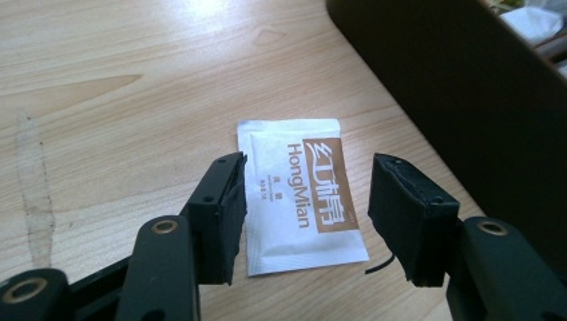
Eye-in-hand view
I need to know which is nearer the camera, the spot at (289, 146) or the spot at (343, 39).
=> the spot at (289, 146)
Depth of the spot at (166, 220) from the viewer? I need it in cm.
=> around 7.0 cm
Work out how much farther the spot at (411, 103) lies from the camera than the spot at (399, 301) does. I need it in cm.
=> around 3.4 cm
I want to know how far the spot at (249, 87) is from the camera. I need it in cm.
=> around 15.2 cm
